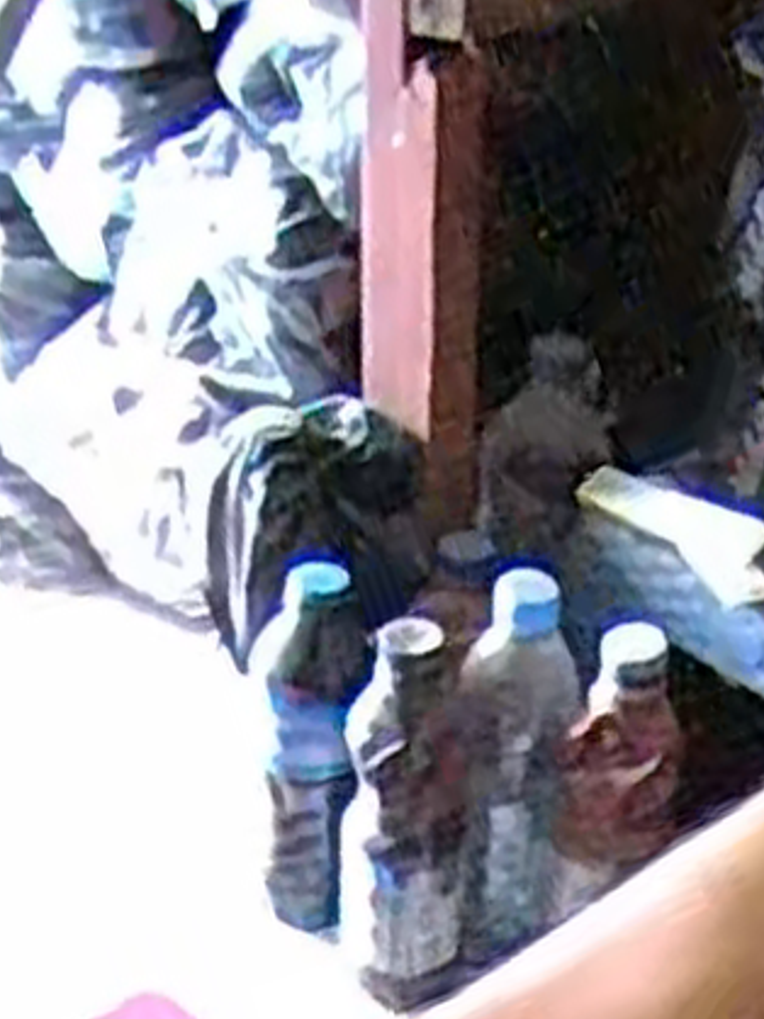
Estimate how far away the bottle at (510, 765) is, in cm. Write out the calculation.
Opposite edges: (513, 567), (513, 954)
Actual size ~ 21.0 cm
Size in the image = 954 - 567 = 387 px
Focal length ~ 1850 px
Depth = focal length * actual size / size in the image = 1850 * 21.0 / 387 = 100.4 cm
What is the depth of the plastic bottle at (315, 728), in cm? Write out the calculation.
Opposite edges: (329, 562), (287, 927)
Actual size ~ 20.1 cm
Size in the image = sqrt((329 - 287)**2 + (927 - 562)**2) = 367 px
Depth = focal length * actual size / size in the image = 1850 * 20.1 / 367 = 101.3 cm
